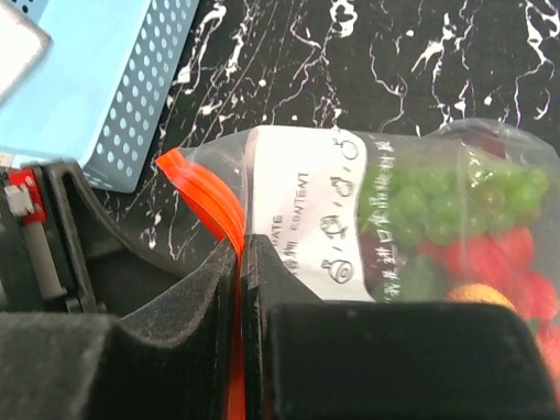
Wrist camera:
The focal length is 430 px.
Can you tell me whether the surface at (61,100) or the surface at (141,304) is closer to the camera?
surface at (141,304)

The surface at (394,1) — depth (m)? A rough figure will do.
0.39

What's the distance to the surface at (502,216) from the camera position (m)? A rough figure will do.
0.31

